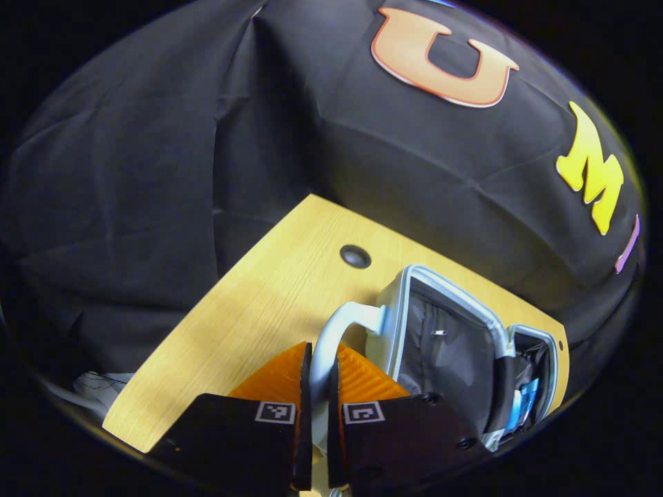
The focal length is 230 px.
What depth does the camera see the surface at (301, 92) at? 30.2 cm.
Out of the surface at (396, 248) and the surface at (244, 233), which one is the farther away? The surface at (244, 233).
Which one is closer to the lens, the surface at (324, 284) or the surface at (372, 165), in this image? The surface at (324, 284).
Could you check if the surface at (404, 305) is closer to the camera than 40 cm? Yes.
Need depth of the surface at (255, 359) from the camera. 17.8 cm.
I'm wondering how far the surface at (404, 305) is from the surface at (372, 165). 30.0 cm.
